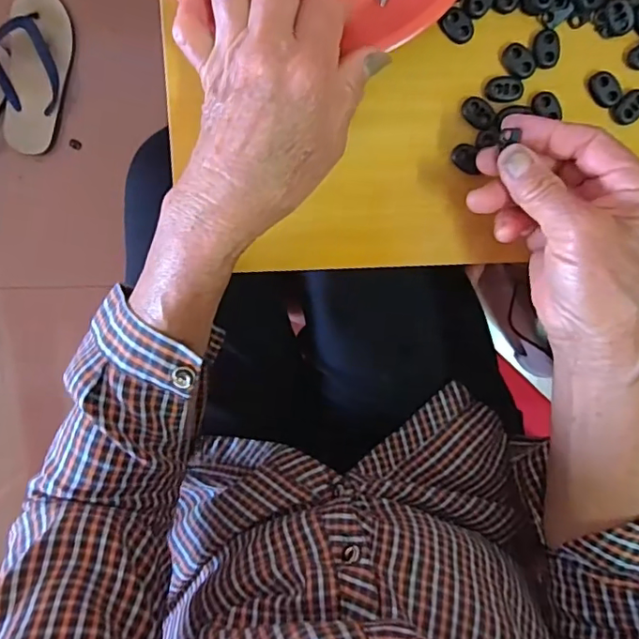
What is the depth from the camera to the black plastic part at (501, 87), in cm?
32.4
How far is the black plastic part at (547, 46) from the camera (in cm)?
32.0
